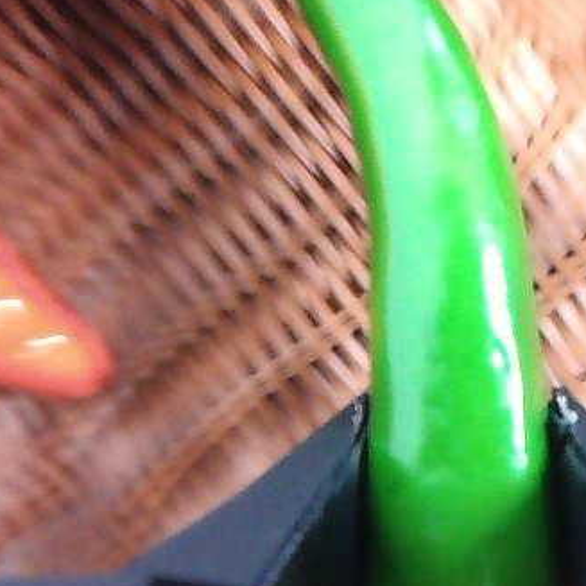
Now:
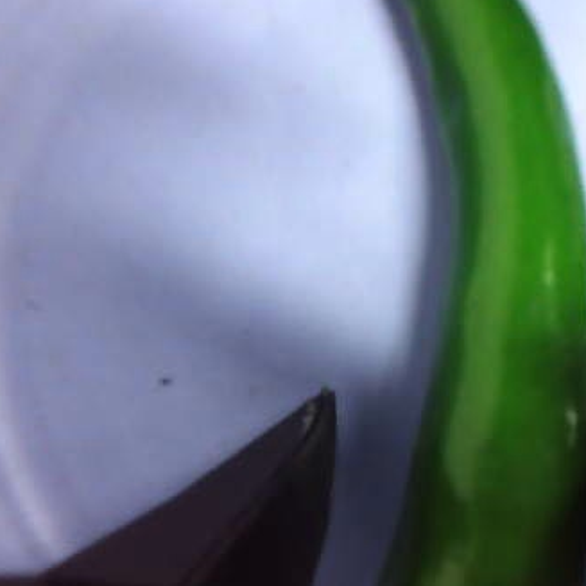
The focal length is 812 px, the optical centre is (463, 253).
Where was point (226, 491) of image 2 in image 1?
on the gripper
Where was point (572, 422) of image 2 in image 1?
moved
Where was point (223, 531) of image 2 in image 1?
on the gripper
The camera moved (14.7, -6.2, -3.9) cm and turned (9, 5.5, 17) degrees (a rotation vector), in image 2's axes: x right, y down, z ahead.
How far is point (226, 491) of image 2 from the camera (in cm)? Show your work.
In image 1: it moves with the camera, so can't triangulate
Depth by eye ~ 9.6 cm
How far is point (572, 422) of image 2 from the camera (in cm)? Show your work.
In image 1: it moved, so can't triangulate
Depth by eye ~ 12.1 cm
